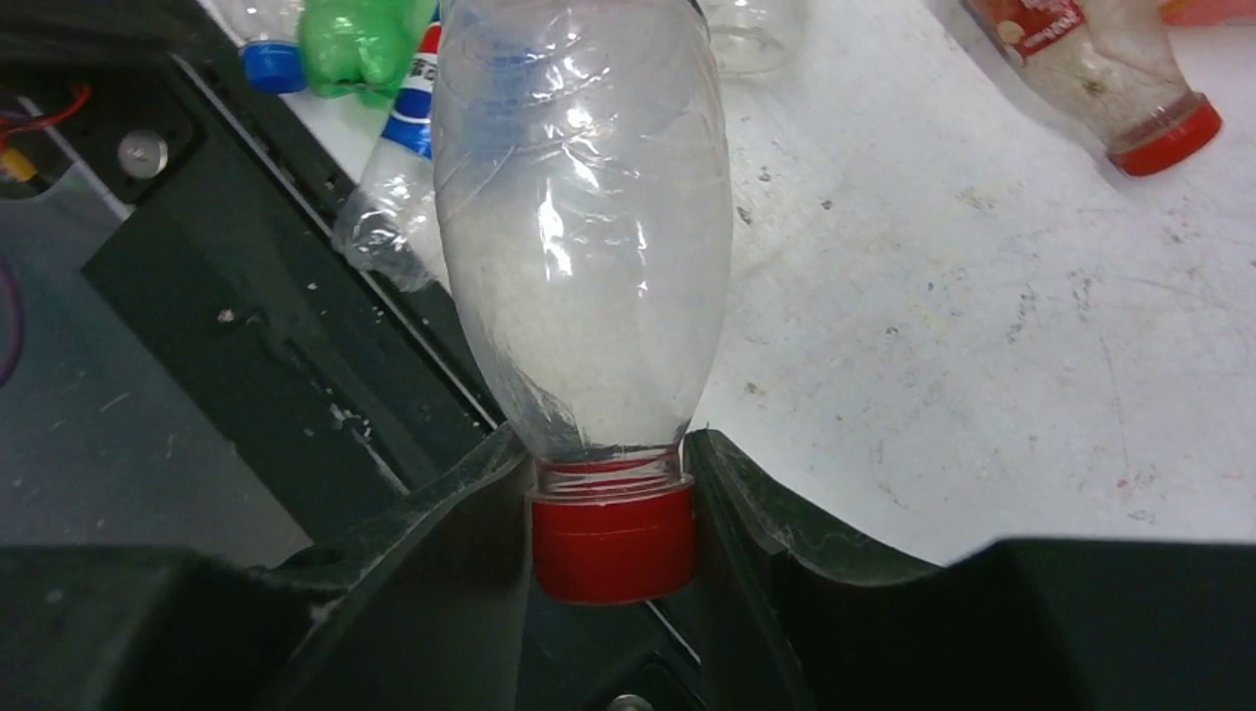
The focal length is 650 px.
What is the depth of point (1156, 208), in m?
0.332
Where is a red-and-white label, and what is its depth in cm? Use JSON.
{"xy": [1027, 36], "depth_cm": 29.3}
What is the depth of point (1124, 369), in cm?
34.1
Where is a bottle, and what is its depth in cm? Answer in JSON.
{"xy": [578, 119], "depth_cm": 10.3}
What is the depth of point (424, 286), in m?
0.376
